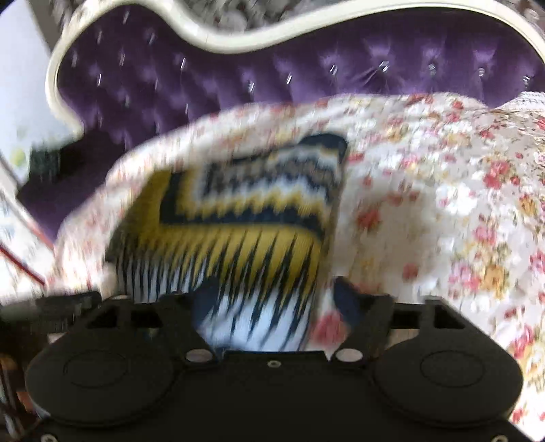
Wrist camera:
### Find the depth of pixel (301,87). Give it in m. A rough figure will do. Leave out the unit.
0.45

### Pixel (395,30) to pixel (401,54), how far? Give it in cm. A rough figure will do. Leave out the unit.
4

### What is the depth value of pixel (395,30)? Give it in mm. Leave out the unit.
295

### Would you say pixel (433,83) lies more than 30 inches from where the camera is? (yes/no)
No.

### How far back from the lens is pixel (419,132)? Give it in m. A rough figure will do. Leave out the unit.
0.27

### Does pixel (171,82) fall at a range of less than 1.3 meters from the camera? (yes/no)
Yes.

